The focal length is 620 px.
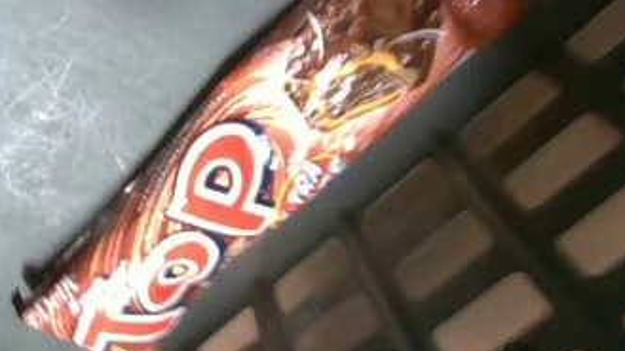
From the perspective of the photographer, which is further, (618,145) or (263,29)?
(263,29)

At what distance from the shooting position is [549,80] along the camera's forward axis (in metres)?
0.166

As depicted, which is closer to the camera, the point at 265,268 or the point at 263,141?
the point at 263,141

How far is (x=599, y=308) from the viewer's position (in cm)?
12.9

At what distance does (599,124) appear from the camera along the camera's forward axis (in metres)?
0.150

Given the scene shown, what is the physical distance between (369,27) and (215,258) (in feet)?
0.257

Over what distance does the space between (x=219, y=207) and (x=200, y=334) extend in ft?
0.162

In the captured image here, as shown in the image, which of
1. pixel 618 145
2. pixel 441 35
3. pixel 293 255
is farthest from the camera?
pixel 293 255

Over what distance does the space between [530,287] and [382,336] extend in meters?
0.037

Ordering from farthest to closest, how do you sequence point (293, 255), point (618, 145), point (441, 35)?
point (293, 255) > point (441, 35) > point (618, 145)

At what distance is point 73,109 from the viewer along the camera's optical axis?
0.546 ft

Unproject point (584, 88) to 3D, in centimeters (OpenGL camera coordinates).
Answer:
(6.5, 2.1, -15.9)

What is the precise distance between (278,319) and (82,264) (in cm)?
6.0

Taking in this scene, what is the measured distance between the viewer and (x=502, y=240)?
0.491 feet

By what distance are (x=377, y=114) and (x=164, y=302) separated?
0.275 feet

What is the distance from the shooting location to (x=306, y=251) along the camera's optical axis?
0.187 meters

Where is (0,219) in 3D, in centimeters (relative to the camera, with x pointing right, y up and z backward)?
(-9.6, -1.4, -17.9)

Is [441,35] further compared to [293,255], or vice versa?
[293,255]

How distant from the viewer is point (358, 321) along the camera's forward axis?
162 millimetres

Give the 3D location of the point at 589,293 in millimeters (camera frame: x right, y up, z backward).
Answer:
(54, -23, -131)

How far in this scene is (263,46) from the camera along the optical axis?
0.161m

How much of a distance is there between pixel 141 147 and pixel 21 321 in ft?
0.262

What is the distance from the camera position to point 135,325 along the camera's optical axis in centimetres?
18.6
